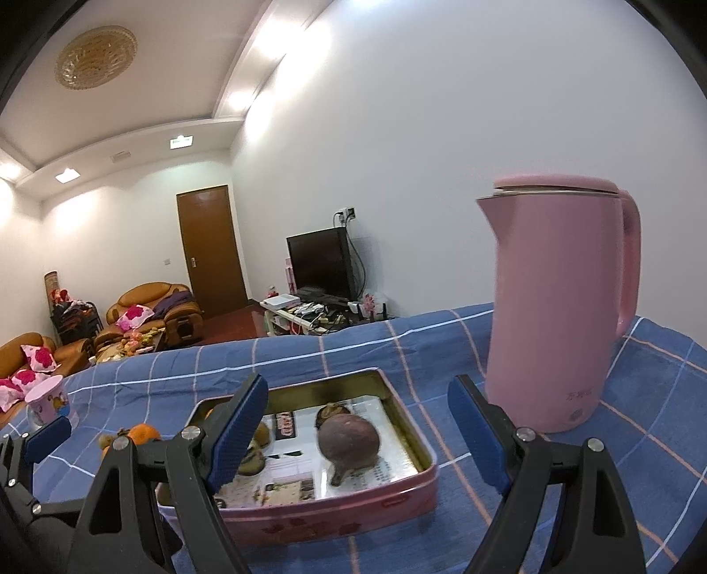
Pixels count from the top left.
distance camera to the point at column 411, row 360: 30.9 cm
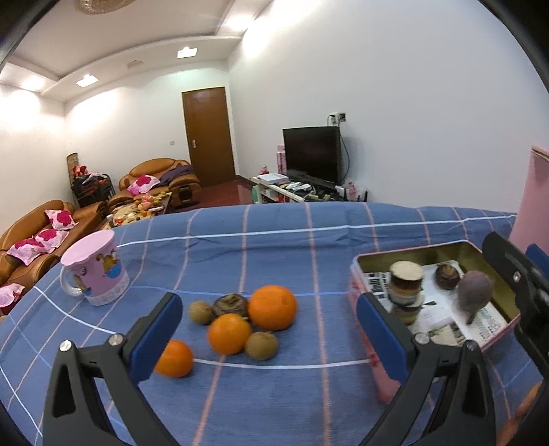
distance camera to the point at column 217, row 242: 29.4 cm
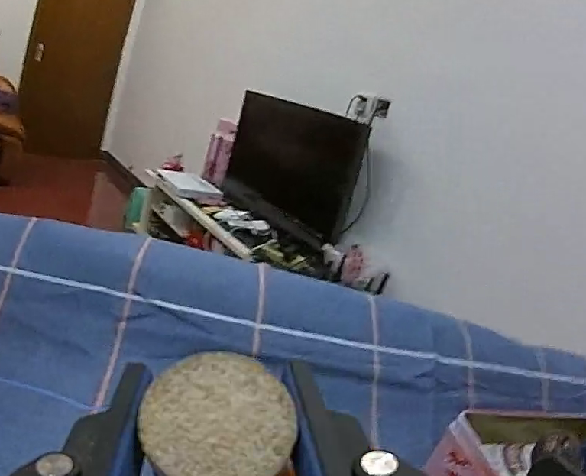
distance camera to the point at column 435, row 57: 152.2 cm
